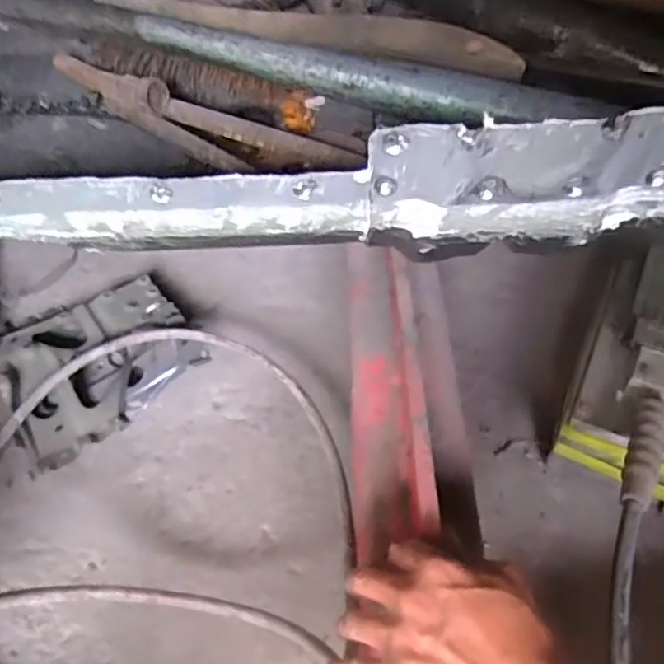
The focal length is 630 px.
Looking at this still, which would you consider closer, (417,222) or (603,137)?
(603,137)

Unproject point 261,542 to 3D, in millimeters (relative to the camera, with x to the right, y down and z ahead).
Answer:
(-79, 234, 692)

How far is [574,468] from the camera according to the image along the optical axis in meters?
0.736

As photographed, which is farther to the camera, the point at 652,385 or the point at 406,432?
the point at 652,385

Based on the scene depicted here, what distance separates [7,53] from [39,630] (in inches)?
21.66

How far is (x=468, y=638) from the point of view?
0.366m

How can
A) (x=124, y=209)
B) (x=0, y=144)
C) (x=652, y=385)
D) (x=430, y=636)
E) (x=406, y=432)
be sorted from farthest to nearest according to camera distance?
(x=652, y=385), (x=406, y=432), (x=430, y=636), (x=0, y=144), (x=124, y=209)

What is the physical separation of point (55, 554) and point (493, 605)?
51.5 centimetres

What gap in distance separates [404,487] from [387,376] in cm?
11.2

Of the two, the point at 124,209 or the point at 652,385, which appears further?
the point at 652,385

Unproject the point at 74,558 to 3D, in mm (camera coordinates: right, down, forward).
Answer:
(-289, 254, 685)

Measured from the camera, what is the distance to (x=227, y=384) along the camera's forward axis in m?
0.842

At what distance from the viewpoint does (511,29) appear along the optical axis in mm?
345

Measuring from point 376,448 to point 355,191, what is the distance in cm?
34.6

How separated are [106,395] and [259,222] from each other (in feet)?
2.029

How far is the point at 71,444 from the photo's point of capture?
30.06 inches

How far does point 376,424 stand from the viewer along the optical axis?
1.837 ft

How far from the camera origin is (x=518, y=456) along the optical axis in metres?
0.777

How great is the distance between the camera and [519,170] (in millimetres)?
234

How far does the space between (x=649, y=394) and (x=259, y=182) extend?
1.764 feet

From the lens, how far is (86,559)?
2.251ft

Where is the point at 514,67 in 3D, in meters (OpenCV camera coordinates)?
(0.094, -0.136, 0.334)

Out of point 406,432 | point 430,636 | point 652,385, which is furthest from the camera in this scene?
point 652,385
